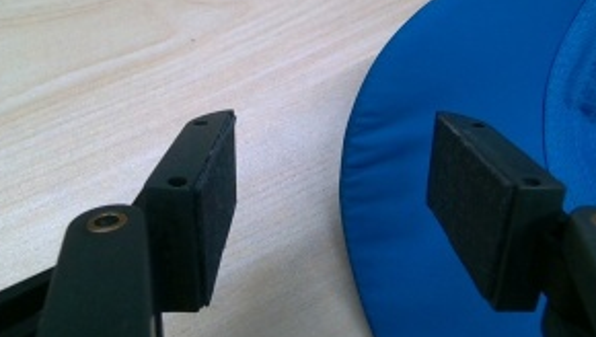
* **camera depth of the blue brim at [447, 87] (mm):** 142
